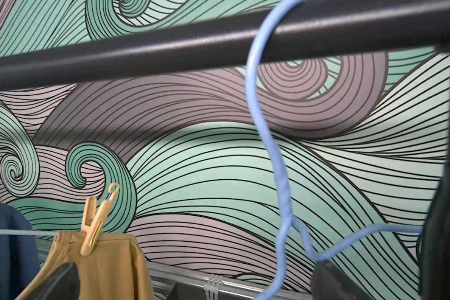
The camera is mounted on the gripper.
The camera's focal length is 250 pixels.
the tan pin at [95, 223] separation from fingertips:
220 mm
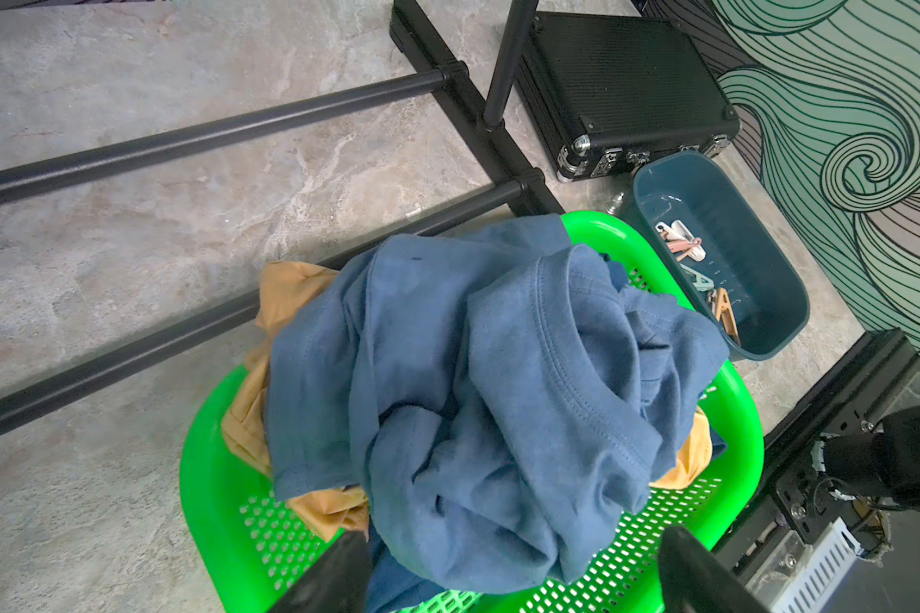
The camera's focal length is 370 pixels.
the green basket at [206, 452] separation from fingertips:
202 mm
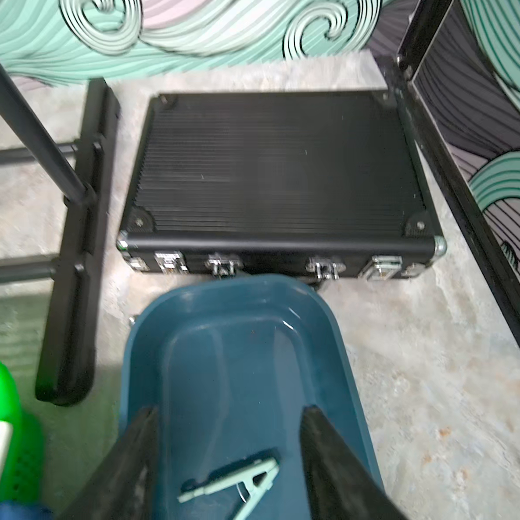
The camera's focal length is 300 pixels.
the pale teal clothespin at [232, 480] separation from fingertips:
179 mm
